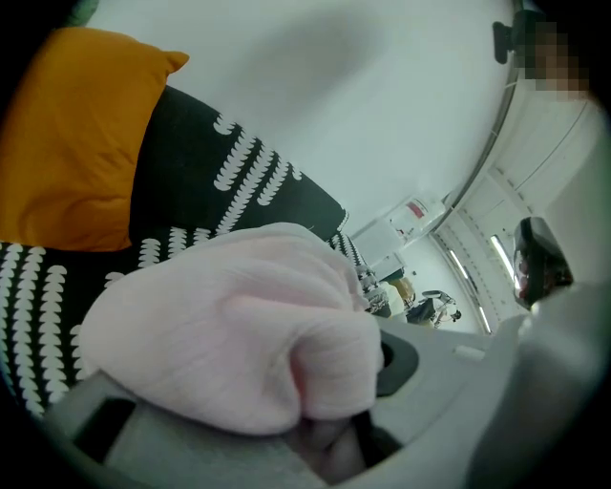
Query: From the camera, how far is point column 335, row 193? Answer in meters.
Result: 0.701
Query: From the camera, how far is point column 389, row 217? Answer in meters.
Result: 1.184
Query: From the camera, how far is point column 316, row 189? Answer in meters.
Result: 0.581
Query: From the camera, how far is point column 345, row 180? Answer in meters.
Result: 0.648
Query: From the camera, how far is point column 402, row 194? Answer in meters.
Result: 1.029
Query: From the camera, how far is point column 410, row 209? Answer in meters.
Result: 1.036
